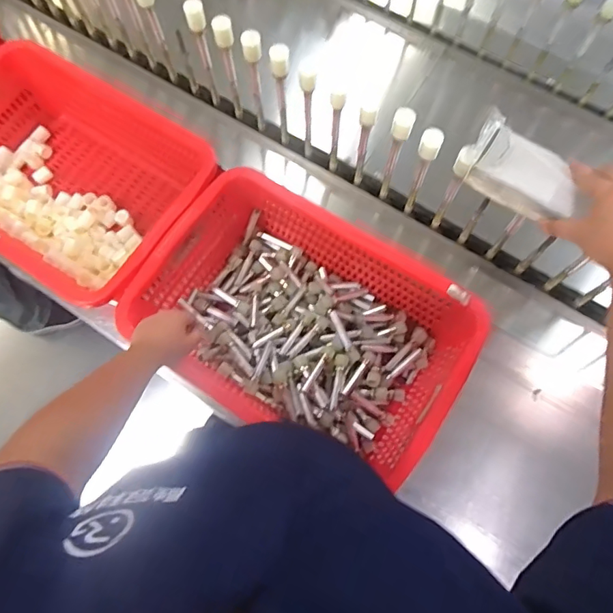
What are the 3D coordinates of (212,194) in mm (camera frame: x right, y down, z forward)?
(-159, -190, 806)

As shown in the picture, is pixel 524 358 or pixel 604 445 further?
pixel 524 358

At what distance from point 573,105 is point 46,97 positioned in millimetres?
1030

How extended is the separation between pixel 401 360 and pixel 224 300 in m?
0.345

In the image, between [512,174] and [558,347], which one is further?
[558,347]

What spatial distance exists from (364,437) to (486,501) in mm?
239

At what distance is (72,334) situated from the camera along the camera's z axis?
1.775m

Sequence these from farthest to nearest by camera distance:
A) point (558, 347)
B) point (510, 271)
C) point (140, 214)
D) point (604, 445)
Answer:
1. point (140, 214)
2. point (558, 347)
3. point (510, 271)
4. point (604, 445)

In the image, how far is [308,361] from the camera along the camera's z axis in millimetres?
808

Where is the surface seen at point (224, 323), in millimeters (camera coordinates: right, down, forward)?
(-149, 30, 861)

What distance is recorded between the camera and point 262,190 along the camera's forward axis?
0.815 meters

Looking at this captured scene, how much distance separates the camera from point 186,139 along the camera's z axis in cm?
97.3

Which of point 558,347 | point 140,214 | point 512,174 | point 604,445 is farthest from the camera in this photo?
point 140,214

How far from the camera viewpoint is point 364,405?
0.815 m

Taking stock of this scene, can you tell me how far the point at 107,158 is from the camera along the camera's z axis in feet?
3.287

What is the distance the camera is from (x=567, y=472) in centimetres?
77.8

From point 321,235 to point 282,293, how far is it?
0.454 feet

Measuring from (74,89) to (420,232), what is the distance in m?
0.791

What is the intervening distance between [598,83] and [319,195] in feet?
1.639

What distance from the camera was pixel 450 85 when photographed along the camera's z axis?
0.948m

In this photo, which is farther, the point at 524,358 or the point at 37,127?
the point at 37,127

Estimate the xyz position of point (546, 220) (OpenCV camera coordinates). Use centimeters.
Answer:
(27.5, -9.8, 54.5)

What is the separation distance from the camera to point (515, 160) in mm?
550
